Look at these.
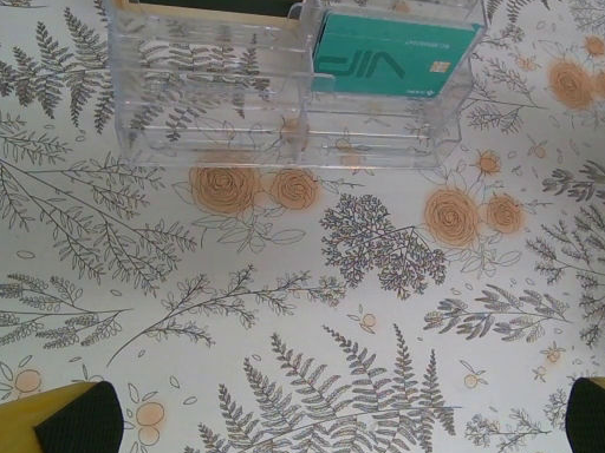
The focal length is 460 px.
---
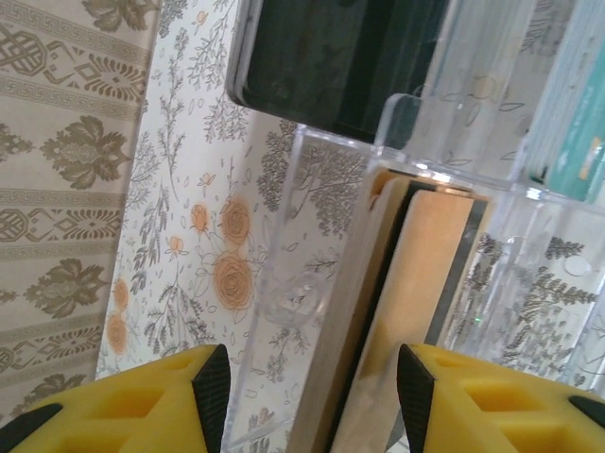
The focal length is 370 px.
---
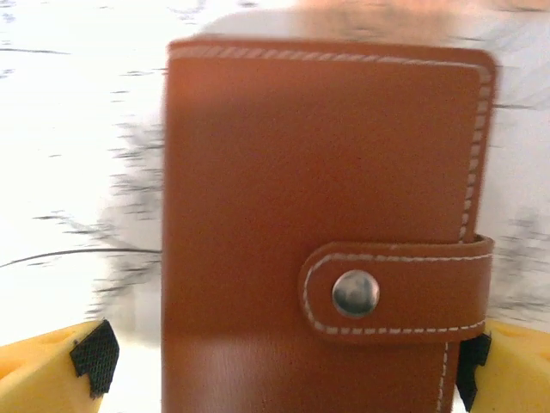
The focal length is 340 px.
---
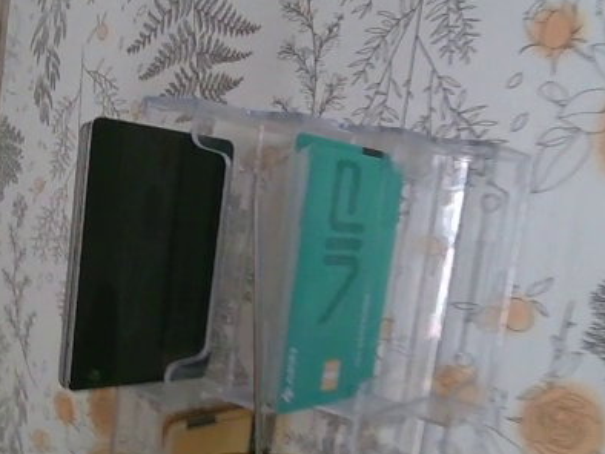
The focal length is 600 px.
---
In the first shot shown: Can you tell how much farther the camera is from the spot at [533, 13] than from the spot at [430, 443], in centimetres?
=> about 12.0 cm
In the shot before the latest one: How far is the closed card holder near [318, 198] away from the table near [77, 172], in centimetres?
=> about 7.5 cm
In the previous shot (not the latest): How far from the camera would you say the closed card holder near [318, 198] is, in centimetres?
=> about 6.7 cm
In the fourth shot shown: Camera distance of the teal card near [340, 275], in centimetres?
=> about 20.8 cm
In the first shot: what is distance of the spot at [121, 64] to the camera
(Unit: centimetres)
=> about 27.8 cm
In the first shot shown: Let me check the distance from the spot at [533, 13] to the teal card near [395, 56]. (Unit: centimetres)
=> about 20.2 cm
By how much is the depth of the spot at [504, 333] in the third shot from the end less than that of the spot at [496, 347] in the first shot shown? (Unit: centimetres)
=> 12.6 cm
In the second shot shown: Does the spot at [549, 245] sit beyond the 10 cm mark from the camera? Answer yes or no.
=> yes
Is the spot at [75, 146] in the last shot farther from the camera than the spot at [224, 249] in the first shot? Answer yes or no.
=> yes
